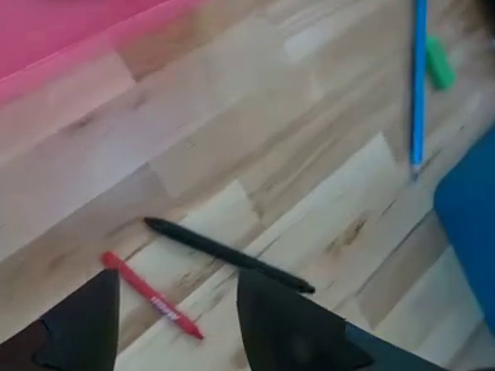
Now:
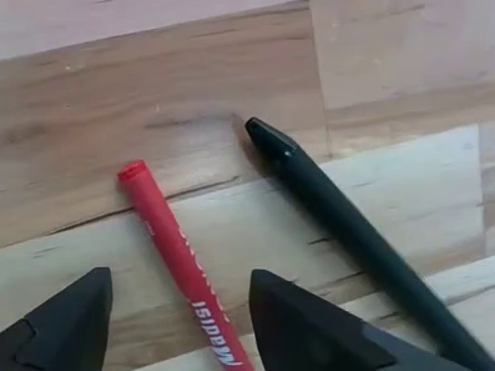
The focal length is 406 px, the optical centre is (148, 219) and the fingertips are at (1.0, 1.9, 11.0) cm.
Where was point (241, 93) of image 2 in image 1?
[136, 208]
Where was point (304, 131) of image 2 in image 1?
[168, 211]
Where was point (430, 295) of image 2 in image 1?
[248, 258]
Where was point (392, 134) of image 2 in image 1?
[202, 198]
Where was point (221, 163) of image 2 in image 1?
[139, 238]
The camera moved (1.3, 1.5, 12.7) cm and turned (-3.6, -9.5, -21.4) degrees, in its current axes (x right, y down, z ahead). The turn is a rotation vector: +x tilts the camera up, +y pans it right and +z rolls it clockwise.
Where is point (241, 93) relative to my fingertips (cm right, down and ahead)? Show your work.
In image 1: (136, 208)
Lens distortion: small
Corrected for the turn = (136, 208) rotated by (3.6, 9.5, 21.4) degrees = (212, 192)
Parallax in y = 192 − 93 = 99 px
Pixels from centre = 192 − 219 = -27 px
Depth = (focal length × move down − pixels from centre × move ahead) ÷ parallax = (406 × 1.5 − (-27) × 12.7) ÷ 99 = (609 − (-342.9)) ÷ 99 = 951.9 ÷ 99 = 9.6 cm
Right of the camera = (x − centre x) × depth ÷ focal length = (241 − 148) × 9.6 ÷ 406 = 2.2 cm
Down from the camera = (y − centre y) × depth ÷ focal length = (93 − 219) × 9.6 ÷ 406 = -3.0 cm
Offset = (right, down, depth) − fingertips = (2.2, -3.0, 9.6) − (1.0, 1.9, 11.0) = (1.2, -4.9, -1.4) cm
Would the fingertips close on that exact spot? no
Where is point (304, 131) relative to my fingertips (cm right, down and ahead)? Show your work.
In image 1: (168, 211)
Lens distortion: small
Corrected for the turn = (168, 211) rotated by (3.6, 9.5, 21.4) degrees = (242, 206)
Parallax in y = 206 − 131 = 75 px
Pixels from centre = 206 − 219 = -13 px
Depth = (focal length × move down − pixels from centre × move ahead) ÷ parallax = (406 × 1.5 − (-13) × 12.7) ÷ 75 = (609 − (-165.1)) ÷ 75 = 774.1 ÷ 75 = 10.3 cm
Right of the camera = (x − centre x) × depth ÷ focal length = (304 − 148) × 10.3 ÷ 406 = 4.0 cm
Down from the camera = (y − centre y) × depth ÷ focal length = (131 − 219) × 10.3 ÷ 406 = -2.2 cm
Offset = (right, down, depth) − fingertips = (4.0, -2.2, 10.3) − (1.0, 1.9, 11.0) = (3.0, -4.1, -0.7) cm
Would the fingertips close on that exact spot? no
